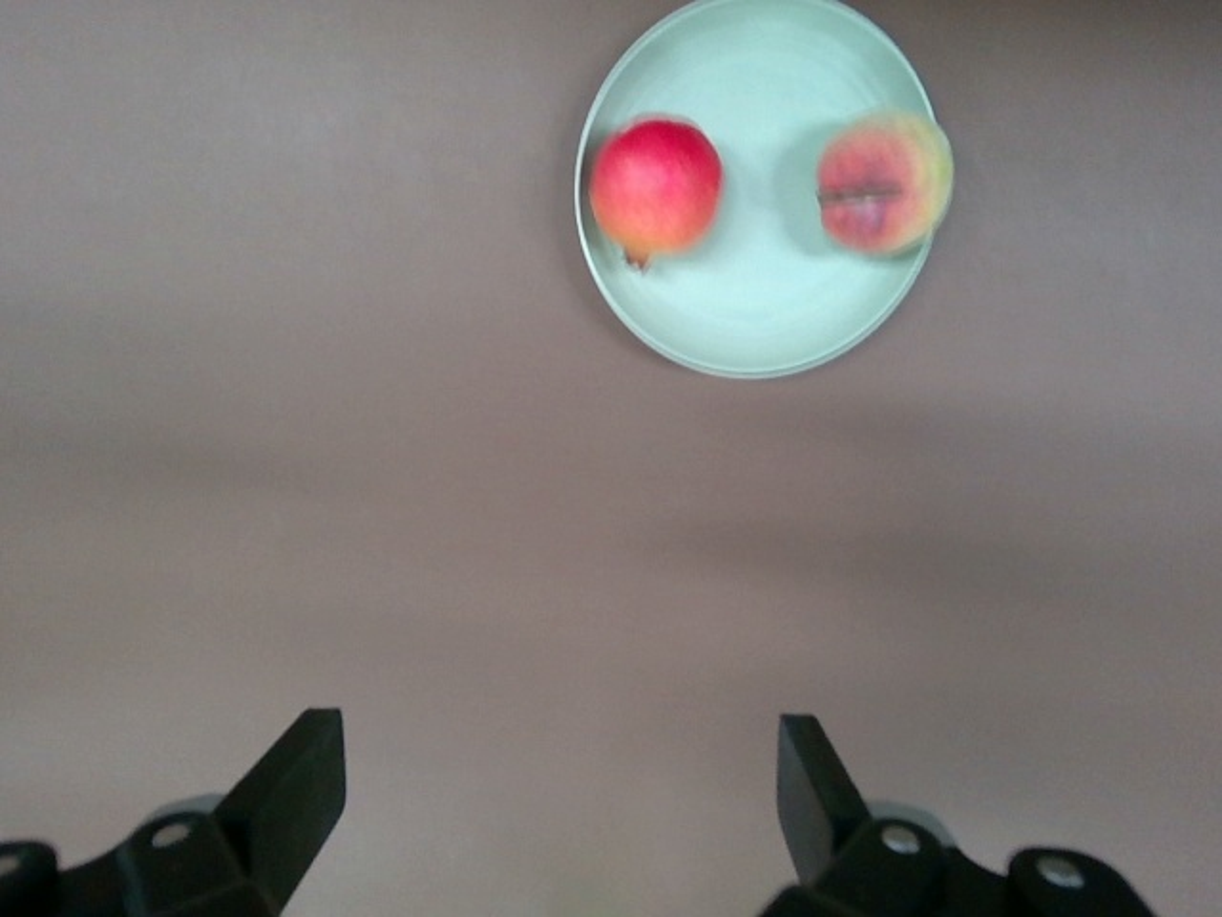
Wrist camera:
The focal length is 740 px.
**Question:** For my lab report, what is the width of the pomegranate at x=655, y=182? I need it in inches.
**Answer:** 3.1

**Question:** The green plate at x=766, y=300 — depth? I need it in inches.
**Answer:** 19.4

